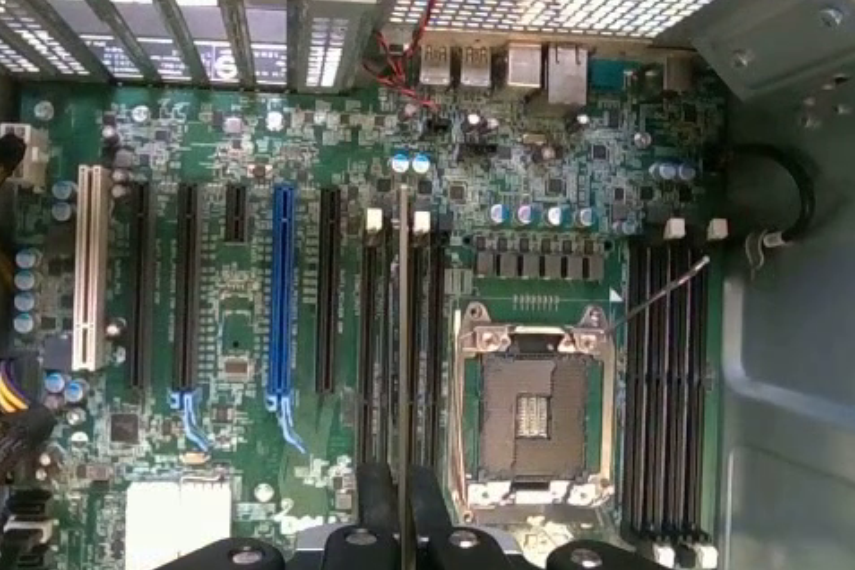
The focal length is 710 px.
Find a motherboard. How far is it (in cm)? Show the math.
Pixel: (282, 289)
Edge pixels: (14, 349), (717, 313)
Apparent size = sqrt((717 - 14)^2 + (349 - 313)^2) = 704 px
Actual size: about 32.0 cm
Distance from the camera = focal length * actual size / apparent size = 710 * 32.0 / 704 = 32.3 cm
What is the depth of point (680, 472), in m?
0.327
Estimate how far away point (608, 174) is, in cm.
32.7
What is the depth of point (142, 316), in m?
0.301
